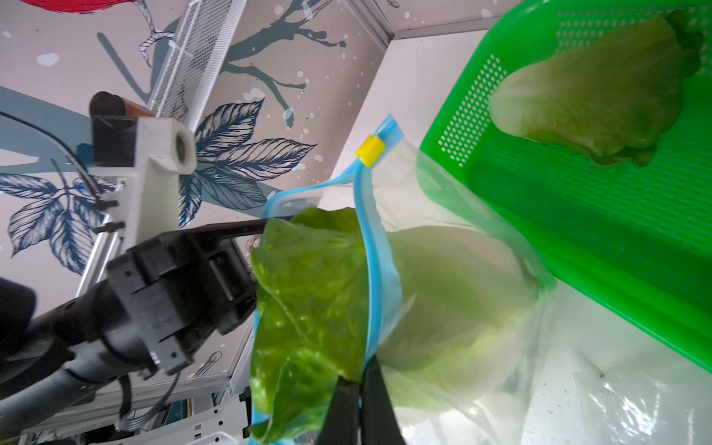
(1) Does the point at (191, 247) or the point at (628, 102) sit farther from the camera? Answer in a sentence.
Solution: The point at (628, 102), it's more distant.
(2) Distance of the point at (147, 171) relative to the point at (191, 247)? Answer in a sentence.
Solution: My estimate is 5.3cm.
(3) Can you tell if the point at (105, 30) is closer to the camera than the point at (181, 248)?
Solution: no
(4) What is the distance between the camera and the point at (180, 105)? Answer in a sentence.
Solution: Its depth is about 44.0cm.
